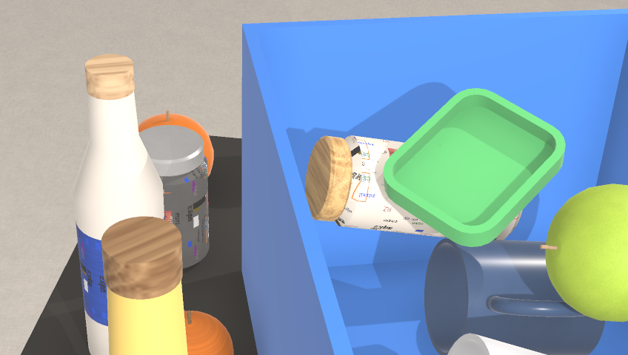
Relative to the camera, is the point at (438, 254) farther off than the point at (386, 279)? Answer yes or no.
No.

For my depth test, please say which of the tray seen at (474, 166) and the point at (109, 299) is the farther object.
The tray seen at (474, 166) is farther.

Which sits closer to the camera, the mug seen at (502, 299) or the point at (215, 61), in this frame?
The mug seen at (502, 299), I think.

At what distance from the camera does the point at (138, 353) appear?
16.4 inches, roughly.

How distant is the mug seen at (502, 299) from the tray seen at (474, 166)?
Somewhere around 3.5 inches.

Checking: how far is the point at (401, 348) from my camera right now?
31.6 inches.

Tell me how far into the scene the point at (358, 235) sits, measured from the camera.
Estimated at 34.2 inches.

